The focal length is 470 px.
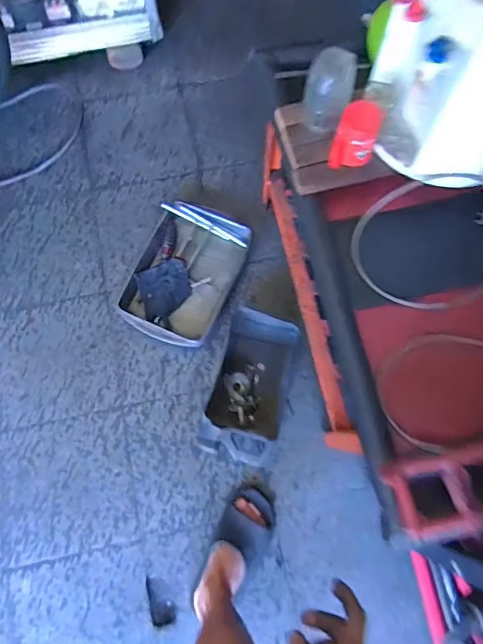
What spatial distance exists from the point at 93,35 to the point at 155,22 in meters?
0.180

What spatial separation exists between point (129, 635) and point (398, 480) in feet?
2.288

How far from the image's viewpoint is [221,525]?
40.60 inches

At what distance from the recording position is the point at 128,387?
3.693 feet

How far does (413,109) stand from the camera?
80.5 cm

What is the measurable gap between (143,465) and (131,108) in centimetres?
99.1

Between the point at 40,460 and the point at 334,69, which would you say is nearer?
the point at 334,69

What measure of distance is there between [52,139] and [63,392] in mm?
721

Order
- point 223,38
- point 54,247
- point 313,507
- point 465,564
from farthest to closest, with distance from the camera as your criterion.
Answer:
point 223,38 → point 54,247 → point 313,507 → point 465,564

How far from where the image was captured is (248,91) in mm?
1341

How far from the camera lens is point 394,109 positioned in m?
0.824

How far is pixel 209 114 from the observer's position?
1.331 m

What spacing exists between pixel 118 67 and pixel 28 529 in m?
1.267

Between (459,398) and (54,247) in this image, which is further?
(54,247)

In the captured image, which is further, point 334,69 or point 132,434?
point 132,434

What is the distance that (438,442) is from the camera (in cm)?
77.3

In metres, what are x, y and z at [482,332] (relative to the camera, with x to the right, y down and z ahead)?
(0.410, 0.017, 0.793)

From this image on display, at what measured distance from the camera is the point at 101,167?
1297mm

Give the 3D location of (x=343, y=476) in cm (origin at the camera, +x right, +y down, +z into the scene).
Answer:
(23.0, 35.0, 105.1)

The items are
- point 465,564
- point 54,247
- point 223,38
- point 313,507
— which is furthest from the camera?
point 223,38

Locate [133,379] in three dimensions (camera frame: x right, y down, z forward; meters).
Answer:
(-0.261, 0.141, 1.130)

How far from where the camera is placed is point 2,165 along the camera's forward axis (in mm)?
1289

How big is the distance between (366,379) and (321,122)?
1.500ft
